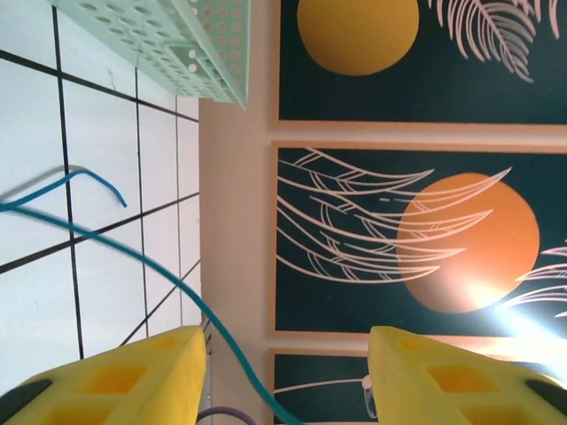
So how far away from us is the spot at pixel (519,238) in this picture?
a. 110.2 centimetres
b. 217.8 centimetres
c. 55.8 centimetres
c
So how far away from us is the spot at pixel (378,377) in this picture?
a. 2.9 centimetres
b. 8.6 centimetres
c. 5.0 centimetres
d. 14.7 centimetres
b
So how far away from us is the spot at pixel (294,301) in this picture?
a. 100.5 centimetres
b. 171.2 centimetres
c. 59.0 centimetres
c
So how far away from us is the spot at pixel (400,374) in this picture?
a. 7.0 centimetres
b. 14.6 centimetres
a
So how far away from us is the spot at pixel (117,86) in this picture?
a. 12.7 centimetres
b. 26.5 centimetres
b
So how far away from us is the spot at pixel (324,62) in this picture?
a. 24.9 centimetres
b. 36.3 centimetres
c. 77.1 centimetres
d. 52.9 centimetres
d
